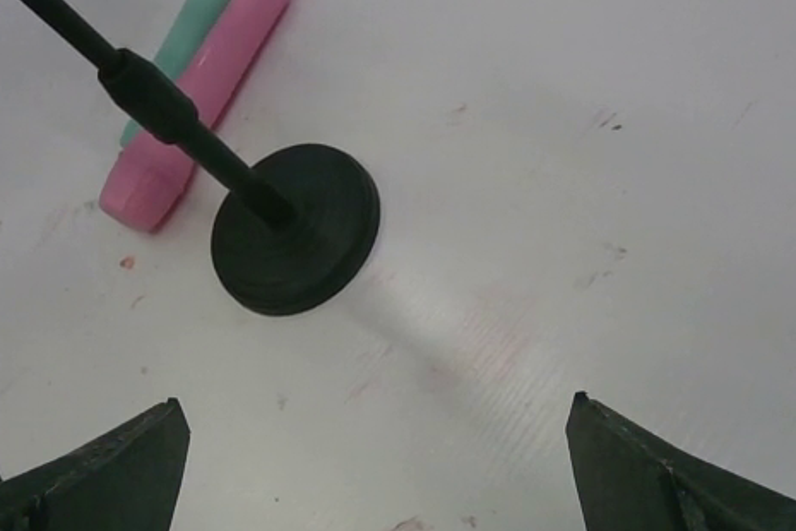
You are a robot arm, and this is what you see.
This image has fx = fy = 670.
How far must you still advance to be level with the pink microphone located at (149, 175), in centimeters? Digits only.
27
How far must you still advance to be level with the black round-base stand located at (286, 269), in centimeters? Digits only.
19
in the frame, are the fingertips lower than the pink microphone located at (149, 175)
yes
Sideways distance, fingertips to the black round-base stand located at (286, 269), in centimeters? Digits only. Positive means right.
-6
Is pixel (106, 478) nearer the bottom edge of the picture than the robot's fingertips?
yes
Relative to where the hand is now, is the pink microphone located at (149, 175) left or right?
left
